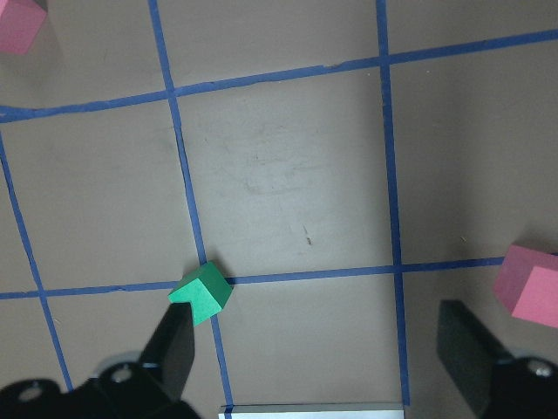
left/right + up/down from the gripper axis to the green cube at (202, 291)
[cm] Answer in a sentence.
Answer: To center the green cube at (202, 291) on the tool axis, the gripper moves 11 cm left and 12 cm down.
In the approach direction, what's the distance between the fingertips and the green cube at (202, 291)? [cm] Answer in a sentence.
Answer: Counting only the direction the gripper points, the green cube at (202, 291) is ahead of the jaw tips by 29 cm.
